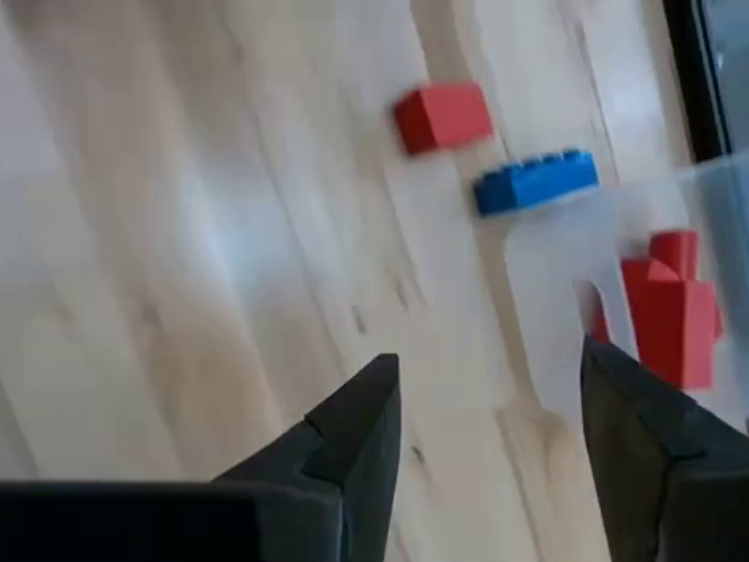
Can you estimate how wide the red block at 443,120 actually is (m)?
0.031 m
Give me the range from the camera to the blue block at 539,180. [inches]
10.7 in
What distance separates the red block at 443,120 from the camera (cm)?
25.4 cm
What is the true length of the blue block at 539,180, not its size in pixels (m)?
0.070 m
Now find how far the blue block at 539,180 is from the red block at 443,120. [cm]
6.0 cm
